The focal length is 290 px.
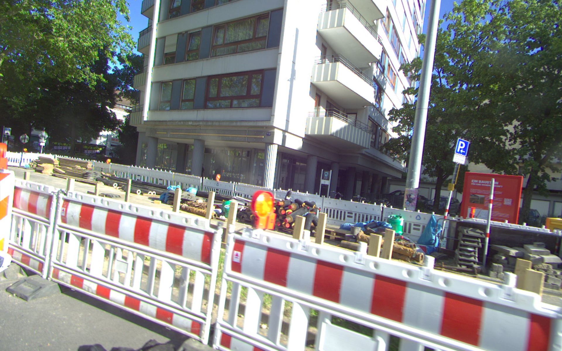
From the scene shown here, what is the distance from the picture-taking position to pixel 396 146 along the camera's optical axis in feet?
63.2

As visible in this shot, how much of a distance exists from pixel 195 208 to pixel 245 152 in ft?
26.0

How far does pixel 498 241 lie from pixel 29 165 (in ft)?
94.0

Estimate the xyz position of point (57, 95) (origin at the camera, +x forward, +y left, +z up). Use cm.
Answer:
(3026, 2356, 891)

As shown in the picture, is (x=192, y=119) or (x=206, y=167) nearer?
(x=192, y=119)

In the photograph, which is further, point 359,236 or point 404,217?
point 404,217

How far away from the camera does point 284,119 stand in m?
13.9

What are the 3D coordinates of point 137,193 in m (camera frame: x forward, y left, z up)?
(14.05, 7.06, -0.48)

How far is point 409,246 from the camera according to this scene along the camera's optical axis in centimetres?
737

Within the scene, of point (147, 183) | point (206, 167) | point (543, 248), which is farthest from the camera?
point (206, 167)

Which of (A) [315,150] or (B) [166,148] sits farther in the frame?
(B) [166,148]

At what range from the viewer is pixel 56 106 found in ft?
97.5

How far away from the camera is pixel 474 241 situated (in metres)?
6.94

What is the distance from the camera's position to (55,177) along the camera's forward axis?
17.4 meters

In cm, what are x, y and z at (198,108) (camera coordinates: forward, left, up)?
(1640, 479, 408)

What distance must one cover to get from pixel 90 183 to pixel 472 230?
18.0 meters

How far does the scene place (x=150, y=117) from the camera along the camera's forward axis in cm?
1864

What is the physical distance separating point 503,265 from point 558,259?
95 centimetres

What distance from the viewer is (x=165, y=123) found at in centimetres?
1748

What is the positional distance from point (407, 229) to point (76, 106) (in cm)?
3621

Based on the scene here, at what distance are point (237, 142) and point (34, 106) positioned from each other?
96.2ft

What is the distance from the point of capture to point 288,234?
8.89 meters

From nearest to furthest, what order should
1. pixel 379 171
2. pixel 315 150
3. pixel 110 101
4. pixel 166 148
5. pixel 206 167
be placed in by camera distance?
pixel 315 150 < pixel 206 167 < pixel 166 148 < pixel 379 171 < pixel 110 101
